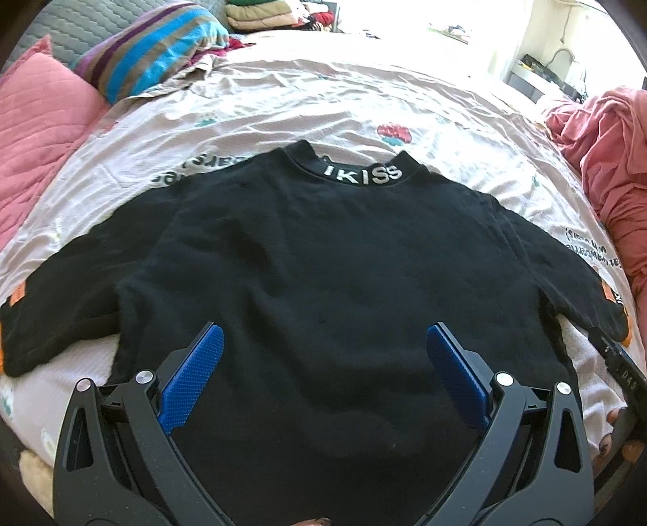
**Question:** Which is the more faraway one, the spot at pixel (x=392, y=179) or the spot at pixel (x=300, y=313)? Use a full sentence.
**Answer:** Of the spot at pixel (x=392, y=179) and the spot at pixel (x=300, y=313), the camera is farther from the spot at pixel (x=392, y=179).

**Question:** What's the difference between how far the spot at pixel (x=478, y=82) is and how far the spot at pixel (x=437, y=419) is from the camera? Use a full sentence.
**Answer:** Taking the spot at pixel (x=437, y=419) as the reference, the spot at pixel (x=478, y=82) is farther away by 68.4 centimetres.

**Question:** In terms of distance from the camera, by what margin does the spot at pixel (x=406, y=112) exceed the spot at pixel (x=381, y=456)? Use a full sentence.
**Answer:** The extra depth of the spot at pixel (x=406, y=112) over the spot at pixel (x=381, y=456) is 27.9 centimetres.

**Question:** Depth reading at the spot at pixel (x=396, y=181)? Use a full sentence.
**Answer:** The camera's distance to the spot at pixel (x=396, y=181) comes out to 26.4 centimetres.

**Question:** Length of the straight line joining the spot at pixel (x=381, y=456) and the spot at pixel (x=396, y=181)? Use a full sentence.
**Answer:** The segment joining the spot at pixel (x=381, y=456) and the spot at pixel (x=396, y=181) has a length of 26.0 centimetres.

